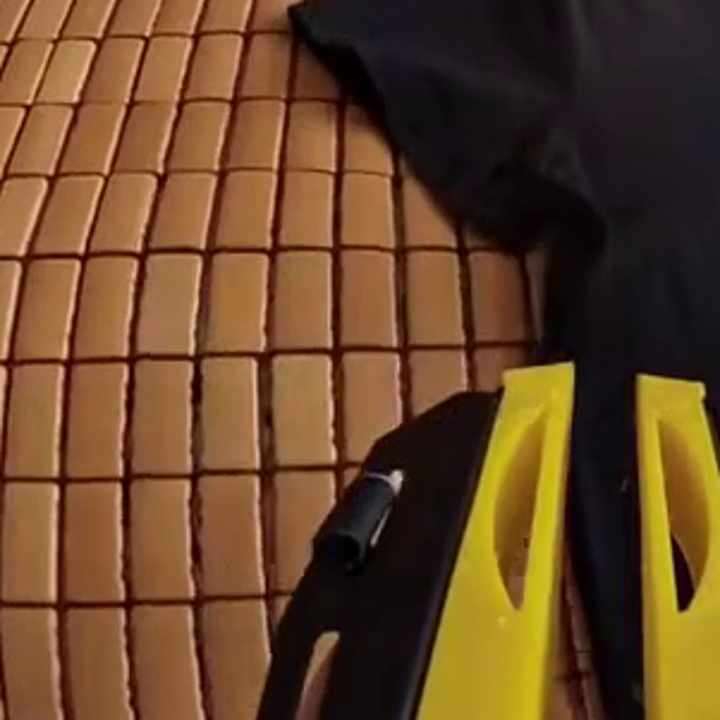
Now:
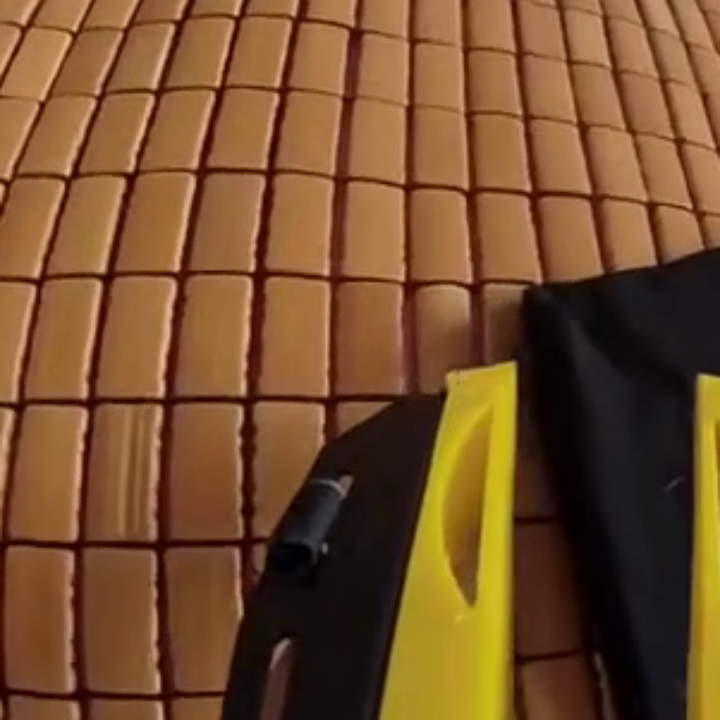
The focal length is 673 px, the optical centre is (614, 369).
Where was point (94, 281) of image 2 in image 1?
out of view
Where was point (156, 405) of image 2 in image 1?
out of view
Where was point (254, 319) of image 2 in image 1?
out of view
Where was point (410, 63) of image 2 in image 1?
out of view
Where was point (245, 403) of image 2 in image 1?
out of view
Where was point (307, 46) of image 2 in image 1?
out of view
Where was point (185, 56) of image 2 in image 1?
out of view
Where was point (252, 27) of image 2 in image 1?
out of view
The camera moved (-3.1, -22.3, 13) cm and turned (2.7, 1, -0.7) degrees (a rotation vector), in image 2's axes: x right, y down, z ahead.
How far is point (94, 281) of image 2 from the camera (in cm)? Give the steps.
In image 1: out of view, so can't triangulate
Depth by eye ≈ 16.6 cm
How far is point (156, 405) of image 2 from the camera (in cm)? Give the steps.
In image 1: out of view, so can't triangulate
Depth by eye ≈ 16.2 cm
